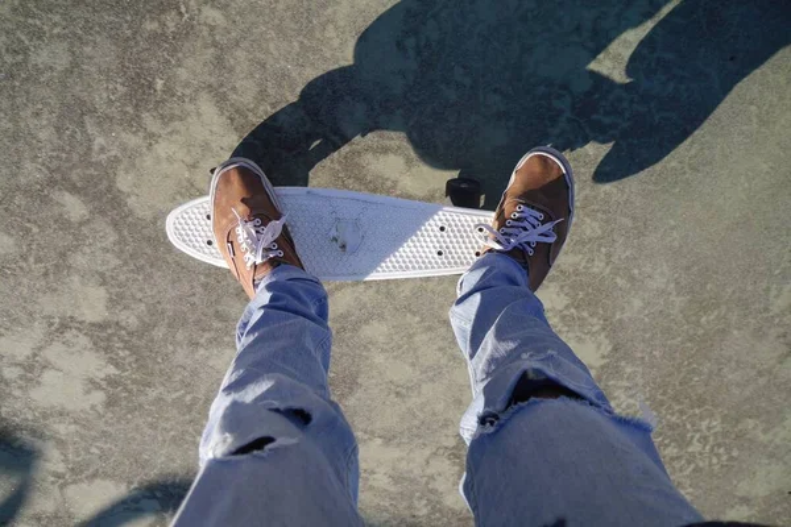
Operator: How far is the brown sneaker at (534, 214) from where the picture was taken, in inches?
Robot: 34.8 in.
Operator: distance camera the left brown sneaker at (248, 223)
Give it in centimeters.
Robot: 87.4 cm.
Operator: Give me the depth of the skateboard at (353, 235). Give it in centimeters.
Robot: 91.5 cm.
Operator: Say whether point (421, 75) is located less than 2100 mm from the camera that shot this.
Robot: Yes.
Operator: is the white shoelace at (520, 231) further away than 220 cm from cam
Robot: No.
